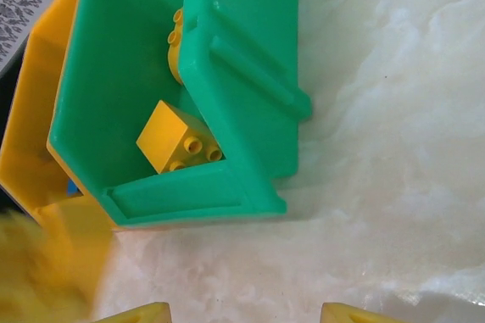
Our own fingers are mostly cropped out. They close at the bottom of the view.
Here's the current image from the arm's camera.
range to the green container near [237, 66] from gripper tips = 3 in
